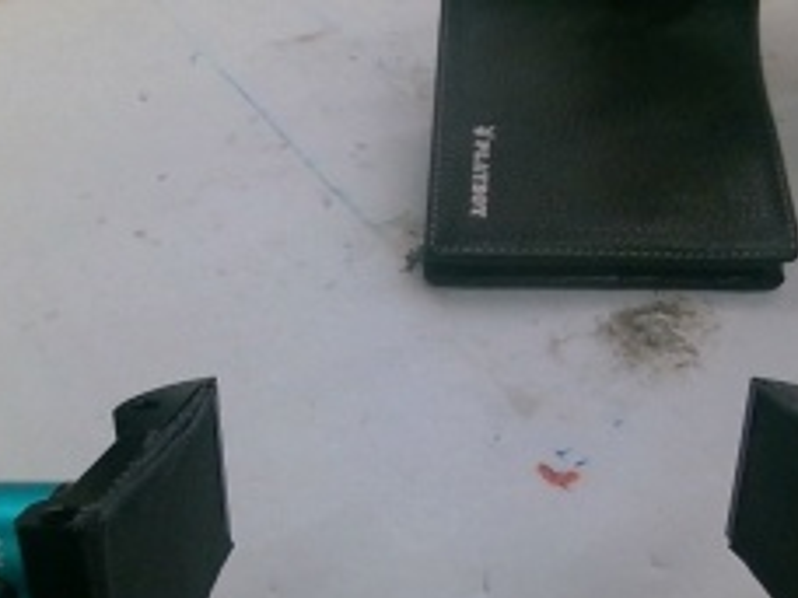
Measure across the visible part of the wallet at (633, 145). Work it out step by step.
Actual size: about 9.8 cm
Opposite edges: (432, 145), (778, 145)
Size in pixels = 778 - 432 = 346 px
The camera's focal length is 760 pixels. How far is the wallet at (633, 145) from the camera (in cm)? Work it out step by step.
Distance from the camera = focal length * actual size / size in pixels = 760 * 9.8 / 346 = 21.5 cm
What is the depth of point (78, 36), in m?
0.330
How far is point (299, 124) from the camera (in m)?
0.271
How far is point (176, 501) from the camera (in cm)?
8.6
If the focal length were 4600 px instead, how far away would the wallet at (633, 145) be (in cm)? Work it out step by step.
Distance from the camera = focal length * actual size / size in pixels = 4600 * 9.8 / 346 = 130.3 cm
